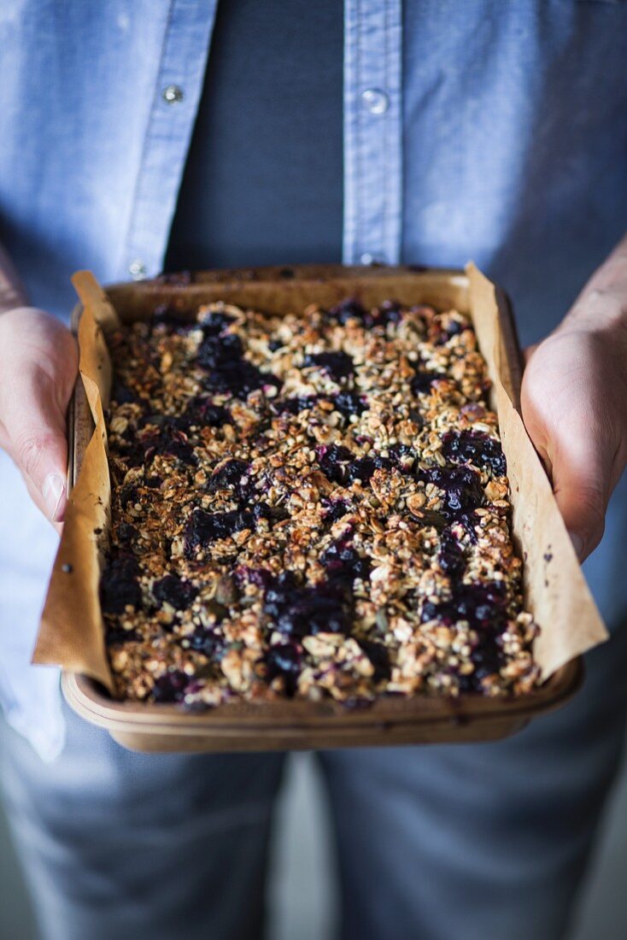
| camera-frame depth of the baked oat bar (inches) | 25 |
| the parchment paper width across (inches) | 8 |
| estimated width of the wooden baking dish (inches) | 8 |
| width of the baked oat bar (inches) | 8 |
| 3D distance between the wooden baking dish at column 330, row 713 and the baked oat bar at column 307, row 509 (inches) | 5 |
